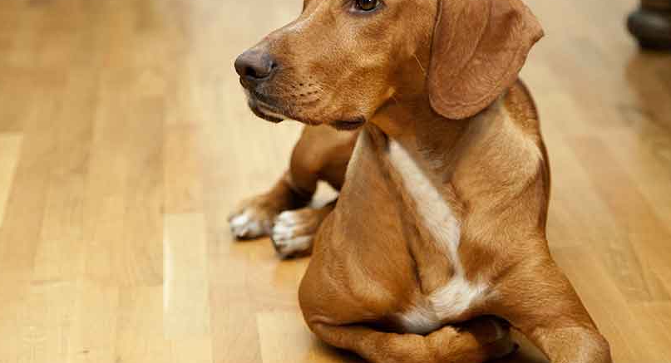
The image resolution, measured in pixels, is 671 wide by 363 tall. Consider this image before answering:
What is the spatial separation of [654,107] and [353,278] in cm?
161

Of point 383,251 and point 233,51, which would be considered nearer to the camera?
point 383,251

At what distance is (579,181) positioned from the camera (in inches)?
118

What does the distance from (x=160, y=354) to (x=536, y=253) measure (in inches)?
26.1

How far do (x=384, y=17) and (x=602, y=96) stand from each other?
176cm

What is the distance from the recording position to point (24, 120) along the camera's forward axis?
345 cm

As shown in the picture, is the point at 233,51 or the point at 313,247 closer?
the point at 313,247

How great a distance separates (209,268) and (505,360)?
0.67 metres

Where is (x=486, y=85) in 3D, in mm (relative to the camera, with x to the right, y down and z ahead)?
(217, -138, 1939)

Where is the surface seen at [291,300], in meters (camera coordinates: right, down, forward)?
(-0.08, 0.21, 2.44)

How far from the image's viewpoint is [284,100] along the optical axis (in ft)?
6.19

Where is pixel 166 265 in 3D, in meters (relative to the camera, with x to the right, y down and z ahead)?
(-0.33, 0.16, 2.61)

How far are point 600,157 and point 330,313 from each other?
119cm

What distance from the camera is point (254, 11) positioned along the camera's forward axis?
14.4ft

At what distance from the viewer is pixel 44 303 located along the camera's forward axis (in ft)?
8.07

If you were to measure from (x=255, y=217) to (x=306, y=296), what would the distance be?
0.57 metres

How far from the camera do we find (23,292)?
2.51 m

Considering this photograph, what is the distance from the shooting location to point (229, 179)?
304cm

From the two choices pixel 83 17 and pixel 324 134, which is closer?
pixel 324 134

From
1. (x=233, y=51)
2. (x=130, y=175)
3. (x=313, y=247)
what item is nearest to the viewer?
(x=313, y=247)

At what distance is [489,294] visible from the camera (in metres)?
2.04

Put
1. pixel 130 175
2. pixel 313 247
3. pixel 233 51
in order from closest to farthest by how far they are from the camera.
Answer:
pixel 313 247 < pixel 130 175 < pixel 233 51

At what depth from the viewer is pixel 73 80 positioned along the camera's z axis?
3.77m
